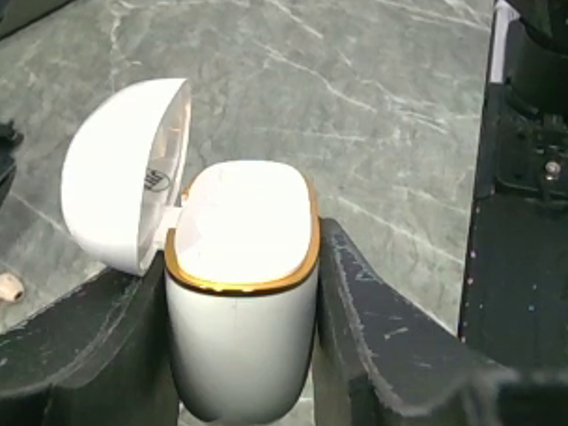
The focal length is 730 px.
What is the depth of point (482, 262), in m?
0.441
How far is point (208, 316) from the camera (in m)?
0.098
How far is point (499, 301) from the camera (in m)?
0.421
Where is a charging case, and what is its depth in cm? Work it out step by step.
Location: (238, 238)
Endpoints: (115, 96), (305, 381)
Span in the image = √((305 - 115)² + (381 - 96)²) = 343 px
Physical span ≈ 5.3 cm
Depth = focal length · physical span / span in the image = 730 · 5.3 / 343 = 11.3 cm
